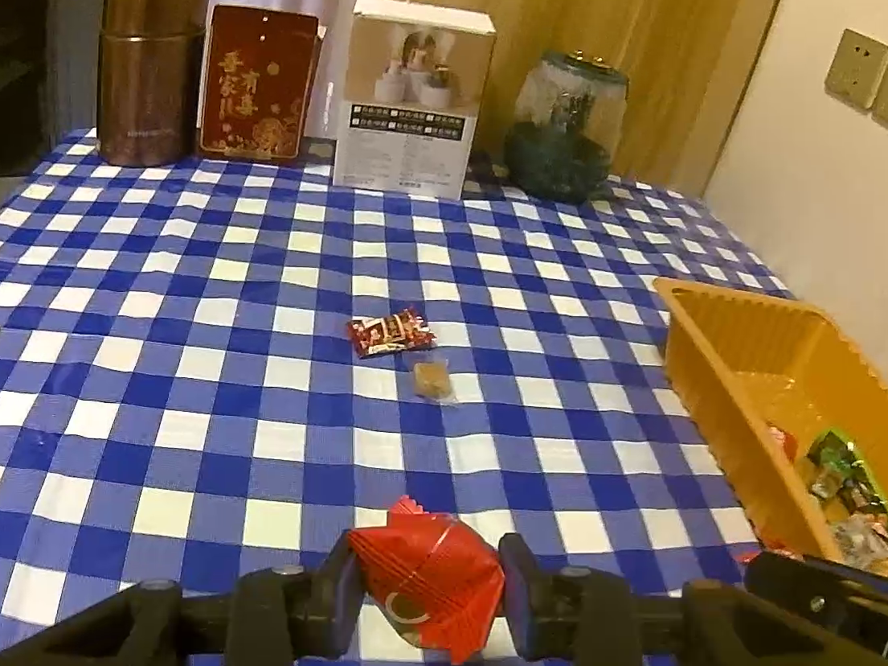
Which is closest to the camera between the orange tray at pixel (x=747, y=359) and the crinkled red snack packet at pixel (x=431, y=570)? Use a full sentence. Between the orange tray at pixel (x=747, y=359) and the crinkled red snack packet at pixel (x=431, y=570), the lens is nearest to the crinkled red snack packet.
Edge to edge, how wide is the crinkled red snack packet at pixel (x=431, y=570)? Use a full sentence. To fit around the crinkled red snack packet at pixel (x=431, y=570), the fingers should spread 36 millimetres.
